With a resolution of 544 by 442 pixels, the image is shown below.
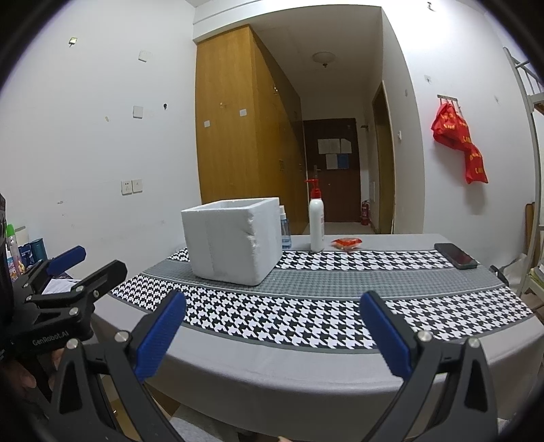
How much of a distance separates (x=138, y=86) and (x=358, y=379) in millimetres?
1785

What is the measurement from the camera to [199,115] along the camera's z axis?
1.640m

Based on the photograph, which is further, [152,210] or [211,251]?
[152,210]

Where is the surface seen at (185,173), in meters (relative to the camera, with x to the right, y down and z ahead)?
(-0.742, -0.496, 1.622)

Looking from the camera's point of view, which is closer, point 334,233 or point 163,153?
point 163,153

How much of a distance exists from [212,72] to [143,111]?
0.837 m

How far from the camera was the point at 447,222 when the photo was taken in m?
1.152

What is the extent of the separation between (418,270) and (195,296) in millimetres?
499

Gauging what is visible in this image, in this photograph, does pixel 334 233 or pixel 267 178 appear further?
pixel 334 233

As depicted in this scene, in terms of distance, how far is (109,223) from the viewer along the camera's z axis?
0.960 metres

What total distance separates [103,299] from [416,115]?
192.7cm

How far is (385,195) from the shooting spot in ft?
8.643

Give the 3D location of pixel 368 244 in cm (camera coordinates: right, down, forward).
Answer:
(29.4, 4.1, 58.9)

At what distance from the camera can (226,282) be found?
0.447 metres

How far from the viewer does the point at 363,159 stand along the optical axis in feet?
11.680

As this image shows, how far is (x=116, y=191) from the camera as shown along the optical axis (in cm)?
99.3

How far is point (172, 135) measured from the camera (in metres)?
1.419

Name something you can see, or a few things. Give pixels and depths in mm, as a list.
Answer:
- white pump bottle (316, 224): 560 mm
- dark door (334, 149): 3694 mm
